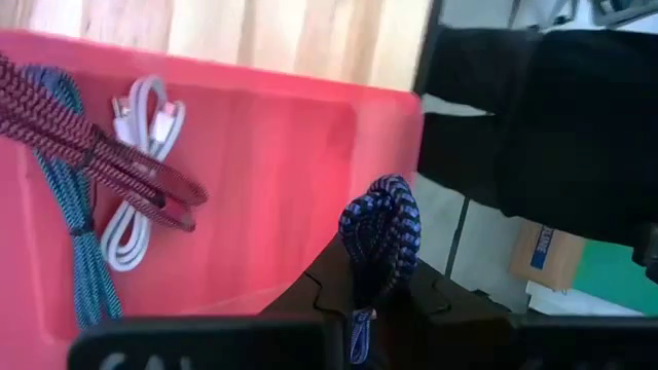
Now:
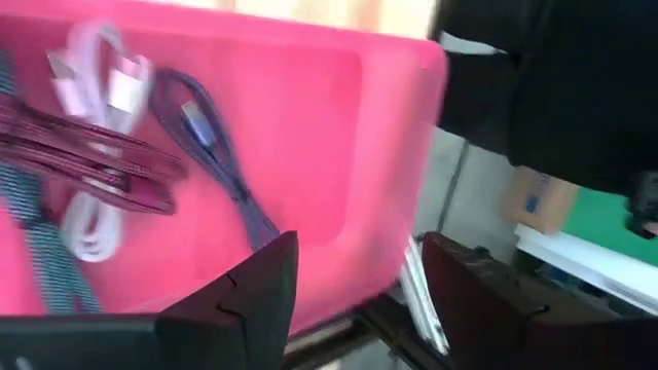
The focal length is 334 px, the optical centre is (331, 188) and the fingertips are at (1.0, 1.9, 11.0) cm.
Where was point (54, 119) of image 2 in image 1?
[116, 143]
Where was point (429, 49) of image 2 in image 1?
[412, 100]
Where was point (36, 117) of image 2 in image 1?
[106, 140]
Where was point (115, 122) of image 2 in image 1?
[154, 153]
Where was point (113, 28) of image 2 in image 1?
[161, 81]
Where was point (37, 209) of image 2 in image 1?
[87, 219]
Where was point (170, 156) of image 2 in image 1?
[193, 183]
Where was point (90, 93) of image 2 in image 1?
[140, 129]
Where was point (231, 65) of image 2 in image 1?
[247, 114]
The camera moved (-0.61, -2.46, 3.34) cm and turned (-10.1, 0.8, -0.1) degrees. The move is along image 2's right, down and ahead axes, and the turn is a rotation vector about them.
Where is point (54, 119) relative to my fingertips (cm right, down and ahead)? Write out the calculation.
Same point in image 1: (116, 143)
Lens distortion: small
Corrected for the turn = (116, 143) rotated by (10.1, -0.8, 0.1) degrees = (100, 80)
Shift in x = 100 - 54 = 46 px
Pixels from centre = 100 - 331 = -231 px
Depth = (focal length · move right - pixels from centre · move ahead) / shift = (334 · (-0.61) - (-231) · 3.34) / 46 = (-203.74 - (-771.54)) / 46 = 567.8 / 46 = 12.3 cm
Right of the camera ≈ -10.4 cm
Down from the camera ≈ -2.6 cm
From the fingertips = (right, down, depth) - fingertips = (-10.4, -2.6, 12.3) - (1.0, 1.9, 11.0) = (-11.4, -4.5, 1.3) cm
Between the fingers? no
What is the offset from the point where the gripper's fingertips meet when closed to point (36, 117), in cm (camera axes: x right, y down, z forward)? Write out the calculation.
Same point in image 1: (106, 140)
Lens distortion: small
Corrected for the turn = (106, 140) rotated by (10.1, -0.8, 0.1) degrees = (89, 76)
Shift in x = 89 - 36 = 53 px
Pixels from centre = 89 - 331 = -242 px
Depth = (focal length · move right - pixels from centre · move ahead) / shift = (334 · (-0.61) - (-242) · 3.34) / 53 = (-203.74 - (-808.28)) / 53 = 604.54 / 53 = 11.4 cm
Right of the camera = (x - centre x) · depth / focal length = (36 - 331) · 11.4 / 334 = -10.1 cm
Down from the camera = (y - centre y) · depth / focal length = (117 - 188) · 11.4 / 334 = -2.4 cm
From the fingertips = (right, down, depth) - fingertips = (-10.1, -2.4, 11.4) - (1.0, 1.9, 11.0) = (-11.1, -4.3, 0.4) cm
Between the fingers? no
